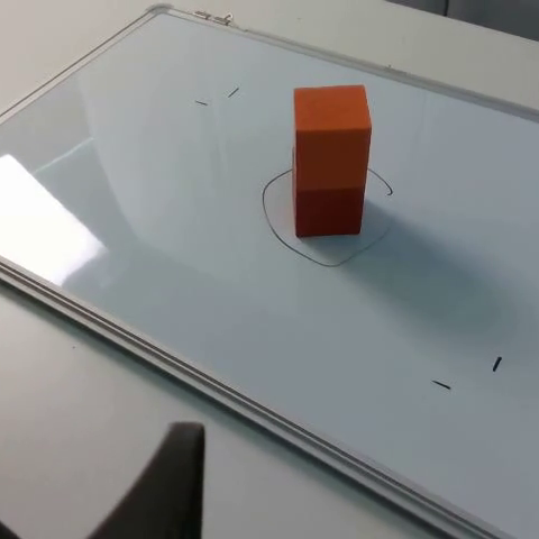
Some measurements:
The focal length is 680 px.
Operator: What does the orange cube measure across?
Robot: approx. 4.9 centimetres
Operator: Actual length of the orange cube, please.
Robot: approx. 10.7 centimetres
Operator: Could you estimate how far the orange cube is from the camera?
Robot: approx. 44.6 centimetres
